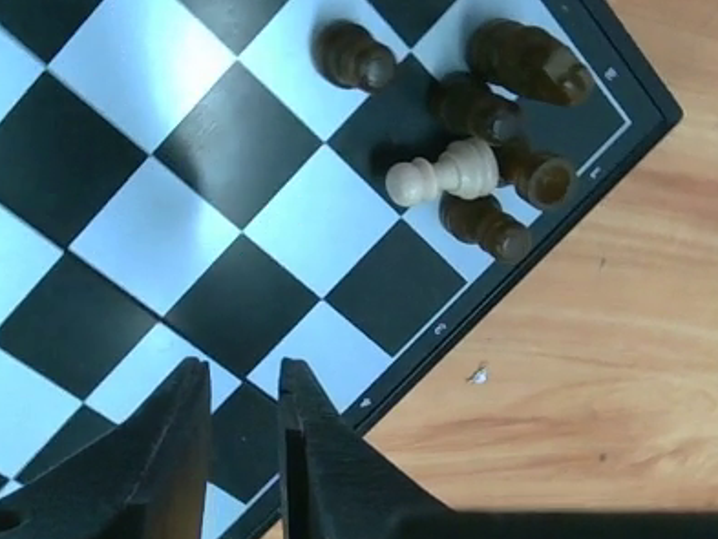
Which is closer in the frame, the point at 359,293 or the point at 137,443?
the point at 137,443

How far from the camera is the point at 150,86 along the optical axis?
0.604 feet

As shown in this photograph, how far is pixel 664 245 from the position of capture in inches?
10.83

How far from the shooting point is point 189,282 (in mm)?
206

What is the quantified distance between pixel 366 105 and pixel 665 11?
0.332 ft

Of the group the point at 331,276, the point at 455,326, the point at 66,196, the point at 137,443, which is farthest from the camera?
the point at 455,326

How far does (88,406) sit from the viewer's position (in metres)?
0.211

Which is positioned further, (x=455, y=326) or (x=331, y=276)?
(x=455, y=326)

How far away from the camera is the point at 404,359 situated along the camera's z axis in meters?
0.240

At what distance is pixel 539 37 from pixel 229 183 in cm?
8.2

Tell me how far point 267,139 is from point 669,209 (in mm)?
144

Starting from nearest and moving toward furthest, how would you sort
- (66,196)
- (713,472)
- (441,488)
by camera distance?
1. (66,196)
2. (441,488)
3. (713,472)

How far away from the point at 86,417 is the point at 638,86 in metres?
0.180

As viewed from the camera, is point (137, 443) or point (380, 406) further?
point (380, 406)

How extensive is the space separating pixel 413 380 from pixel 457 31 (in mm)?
103

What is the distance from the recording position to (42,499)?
0.077 m

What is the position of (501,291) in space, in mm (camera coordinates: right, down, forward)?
(42, 7, 242)

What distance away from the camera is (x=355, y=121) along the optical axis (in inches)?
8.06

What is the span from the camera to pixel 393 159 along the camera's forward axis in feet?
0.697

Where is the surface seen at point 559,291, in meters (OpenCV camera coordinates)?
(0.066, 0.007, 0.269)

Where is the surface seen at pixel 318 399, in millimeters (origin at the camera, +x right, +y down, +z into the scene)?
(-6, 20, 119)

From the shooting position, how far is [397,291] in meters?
0.229

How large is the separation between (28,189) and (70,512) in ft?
0.422
